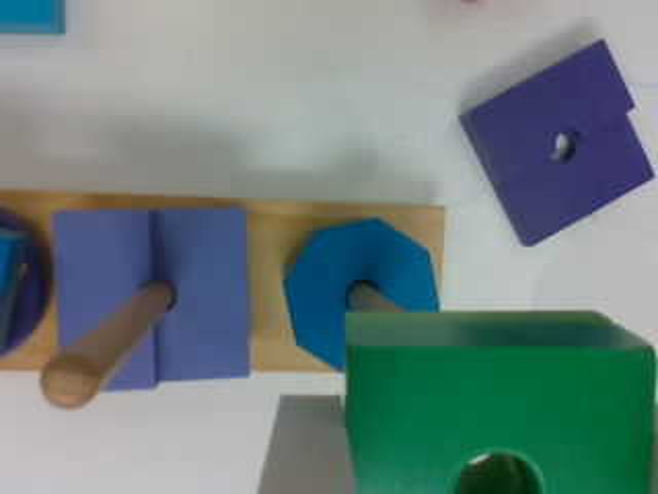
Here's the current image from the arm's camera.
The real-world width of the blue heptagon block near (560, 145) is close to 78 millimetres.
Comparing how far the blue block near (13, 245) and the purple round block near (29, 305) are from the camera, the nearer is the blue block.
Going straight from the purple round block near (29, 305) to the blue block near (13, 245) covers 51 millimetres.
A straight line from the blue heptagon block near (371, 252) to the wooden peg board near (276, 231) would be 52 millimetres long.
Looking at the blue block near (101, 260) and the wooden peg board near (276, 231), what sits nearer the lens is the blue block.
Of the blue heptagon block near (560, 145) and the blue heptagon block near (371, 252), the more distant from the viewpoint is the blue heptagon block near (560, 145).
